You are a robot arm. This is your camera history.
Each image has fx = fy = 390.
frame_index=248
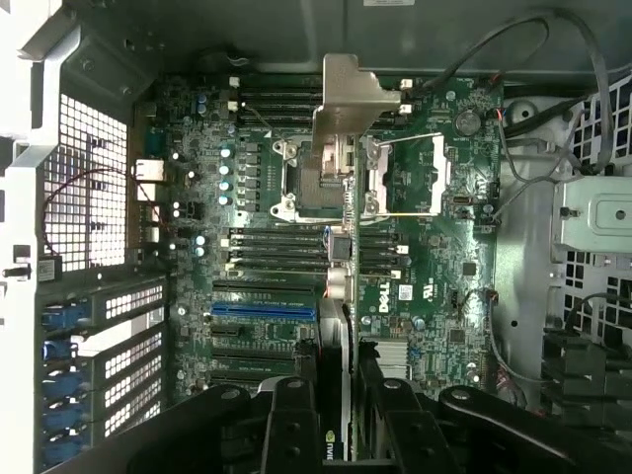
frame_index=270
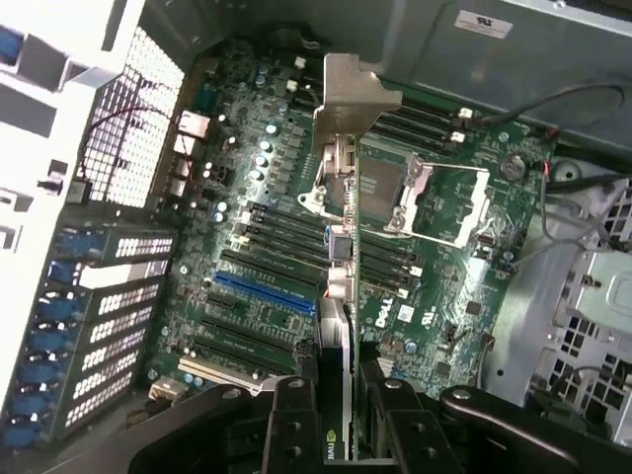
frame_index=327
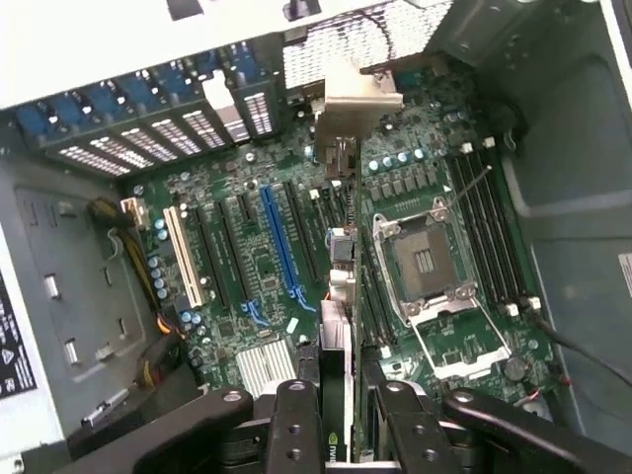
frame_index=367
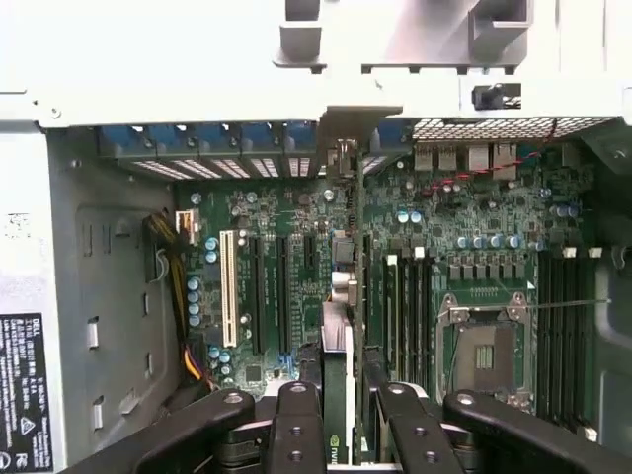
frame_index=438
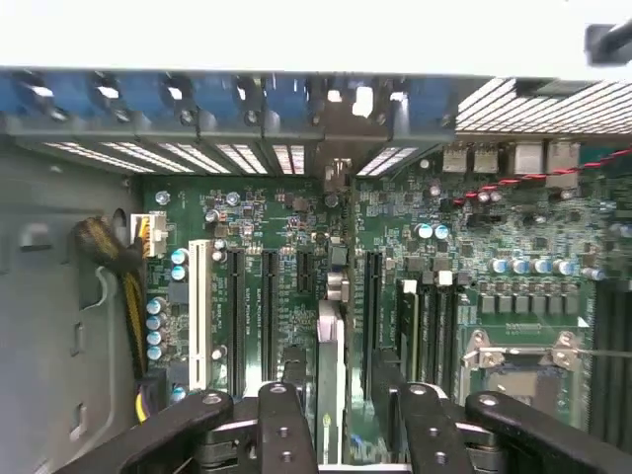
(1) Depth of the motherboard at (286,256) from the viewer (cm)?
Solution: 23.3 centimetres
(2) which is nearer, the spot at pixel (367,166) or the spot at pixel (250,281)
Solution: The spot at pixel (367,166)
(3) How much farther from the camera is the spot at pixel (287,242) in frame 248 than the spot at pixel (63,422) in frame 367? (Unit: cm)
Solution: 18.4 centimetres
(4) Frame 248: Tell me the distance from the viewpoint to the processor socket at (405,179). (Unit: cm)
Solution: 33.2 centimetres
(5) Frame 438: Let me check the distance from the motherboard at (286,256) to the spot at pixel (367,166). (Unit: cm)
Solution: 7.7 centimetres
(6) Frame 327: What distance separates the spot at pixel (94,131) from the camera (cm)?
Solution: 22.9 centimetres
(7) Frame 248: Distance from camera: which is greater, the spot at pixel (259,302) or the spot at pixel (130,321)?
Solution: The spot at pixel (259,302)
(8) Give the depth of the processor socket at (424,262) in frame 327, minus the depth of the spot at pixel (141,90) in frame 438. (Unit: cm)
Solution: 23.1 centimetres
